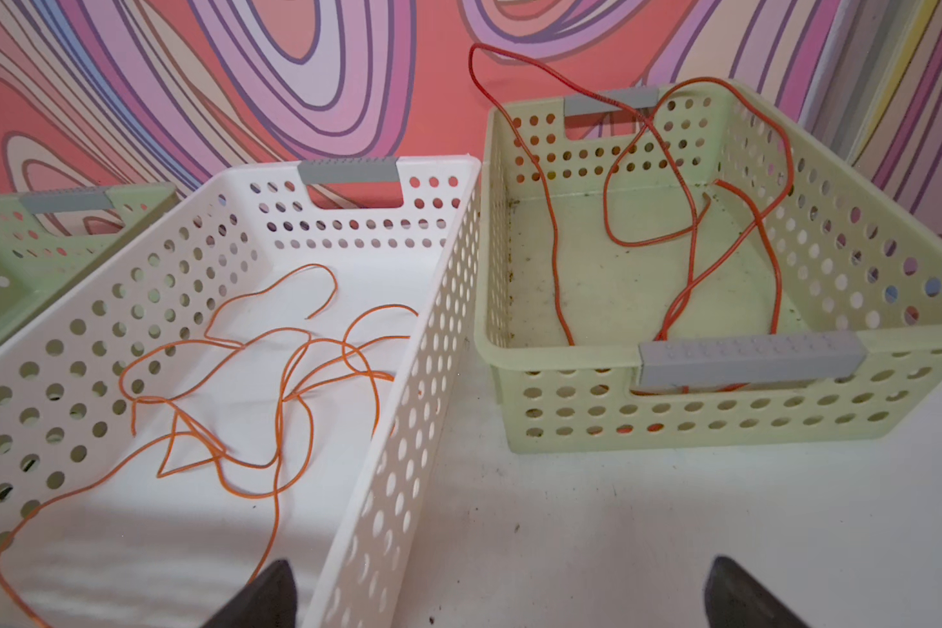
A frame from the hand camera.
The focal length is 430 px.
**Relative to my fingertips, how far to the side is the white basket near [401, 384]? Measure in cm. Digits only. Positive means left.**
3

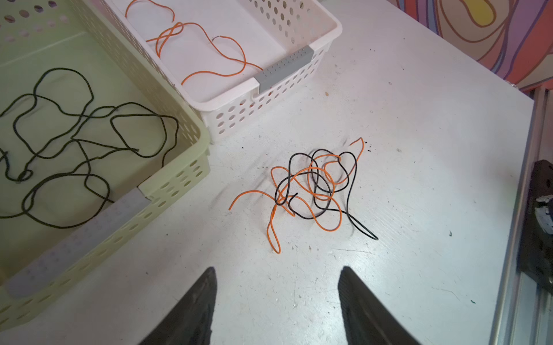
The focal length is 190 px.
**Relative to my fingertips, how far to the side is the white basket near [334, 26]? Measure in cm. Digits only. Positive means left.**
-7

